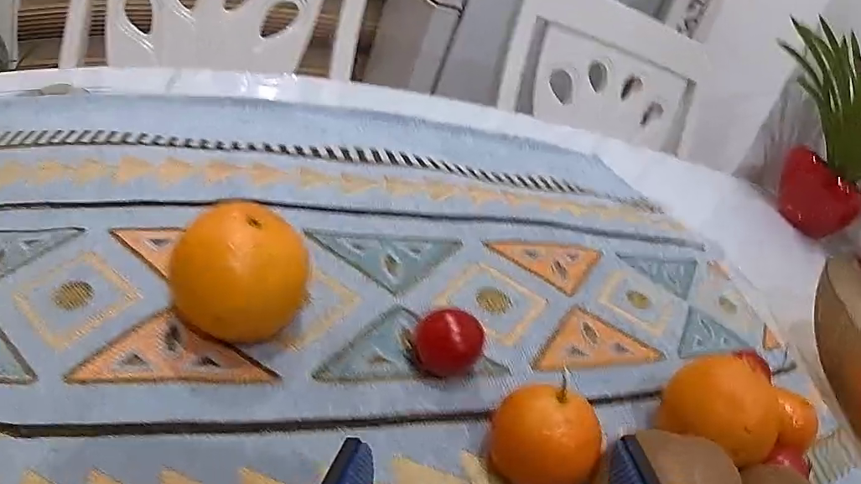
The tomato at (x=447, y=337) has a width of 2.9 centimetres.
Ranking the tomato at (x=447, y=337) and the kiwi at (x=694, y=465) by depth, the farther comes out as the tomato.
The actual distance between the large orange at (x=237, y=265) and the kiwi at (x=694, y=465) is close to 17.0 centimetres.
The distance between the lens and the large orange at (x=237, y=265) is 16.3 centimetres.
